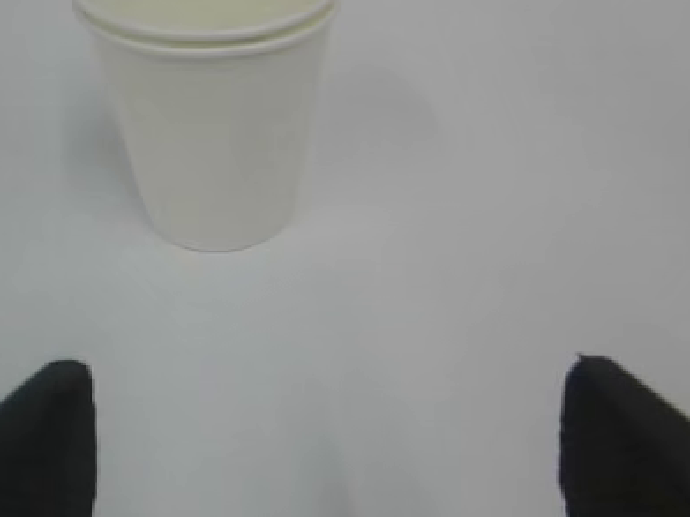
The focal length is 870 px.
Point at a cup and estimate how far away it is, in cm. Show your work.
Pixel: (209, 11)
Endpoints: (99, 58), (313, 102)
Apparent size = √((313 − 99)² + (102 − 58)²) = 218 px
Physical size ≈ 6.2 cm
Distance = focal length × physical size ÷ apparent size = 870 × 6.2 ÷ 218 = 24.7 cm
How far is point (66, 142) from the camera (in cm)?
31.8
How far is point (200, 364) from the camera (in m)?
0.245
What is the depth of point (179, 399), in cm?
23.6
